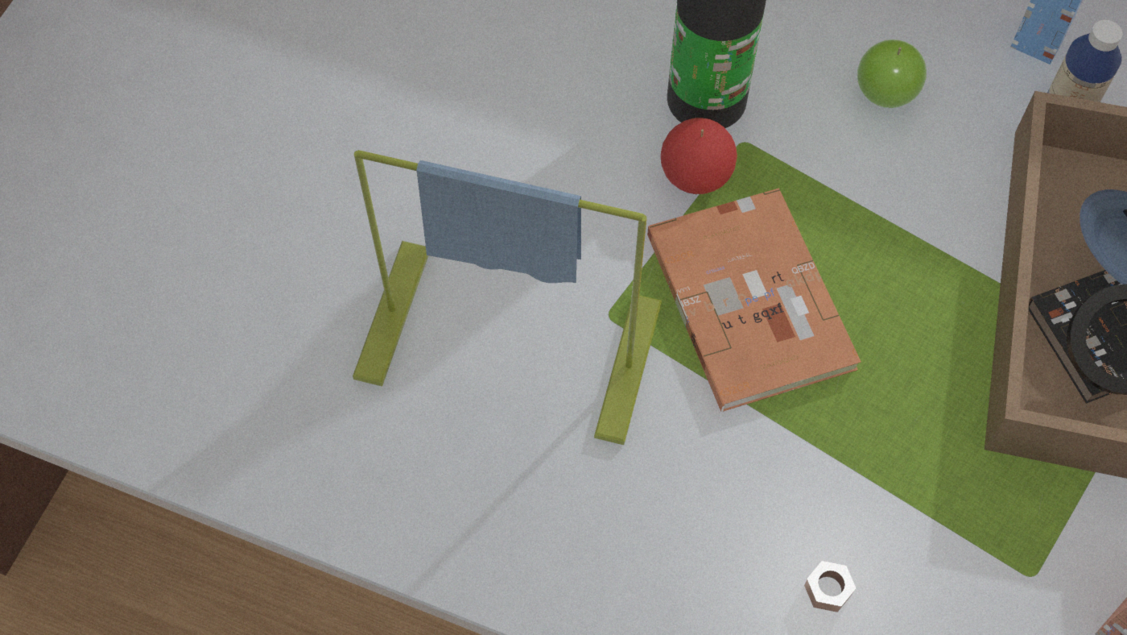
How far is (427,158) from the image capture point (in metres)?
1.567

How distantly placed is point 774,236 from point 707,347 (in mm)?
148

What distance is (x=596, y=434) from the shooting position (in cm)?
140.6

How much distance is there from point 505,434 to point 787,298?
316 millimetres

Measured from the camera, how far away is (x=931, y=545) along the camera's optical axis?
1.366 metres

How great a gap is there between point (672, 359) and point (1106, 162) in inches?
20.72

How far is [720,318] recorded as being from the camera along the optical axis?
1.456 meters

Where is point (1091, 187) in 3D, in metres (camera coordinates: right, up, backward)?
(0.559, 0.138, -1.547)

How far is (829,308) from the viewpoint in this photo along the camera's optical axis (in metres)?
1.461

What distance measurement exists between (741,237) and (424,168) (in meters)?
0.417

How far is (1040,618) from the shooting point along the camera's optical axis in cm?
133.4

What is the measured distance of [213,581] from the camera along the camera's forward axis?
83.00 inches

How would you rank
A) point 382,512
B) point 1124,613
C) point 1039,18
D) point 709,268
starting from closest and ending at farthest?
1. point 1124,613
2. point 382,512
3. point 709,268
4. point 1039,18

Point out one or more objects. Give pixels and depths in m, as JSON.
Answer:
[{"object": "bottle", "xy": [1090, 64], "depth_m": 1.506}]

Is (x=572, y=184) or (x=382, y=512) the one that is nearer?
(x=382, y=512)

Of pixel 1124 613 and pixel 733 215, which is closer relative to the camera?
pixel 1124 613

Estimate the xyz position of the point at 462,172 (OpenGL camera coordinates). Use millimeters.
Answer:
(-84, 120, -1207)

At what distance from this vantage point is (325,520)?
54.22 inches
